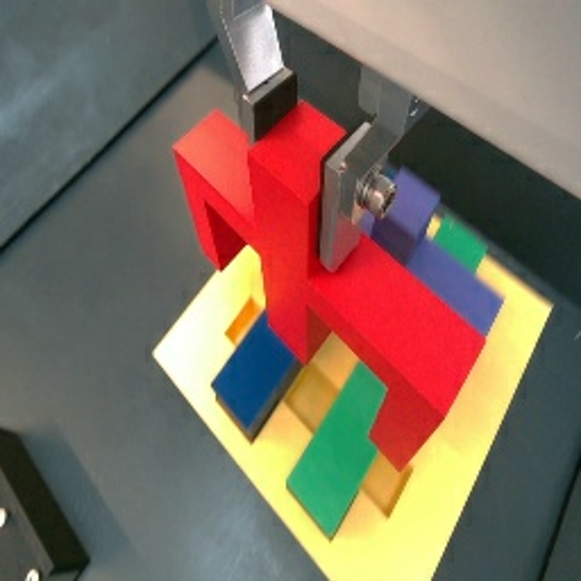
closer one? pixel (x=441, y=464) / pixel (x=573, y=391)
pixel (x=441, y=464)
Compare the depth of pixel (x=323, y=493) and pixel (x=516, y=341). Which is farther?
pixel (x=516, y=341)
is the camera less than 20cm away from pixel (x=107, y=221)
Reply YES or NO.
NO
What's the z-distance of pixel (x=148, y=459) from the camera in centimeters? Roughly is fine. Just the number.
31
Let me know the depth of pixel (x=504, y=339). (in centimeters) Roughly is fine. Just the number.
28
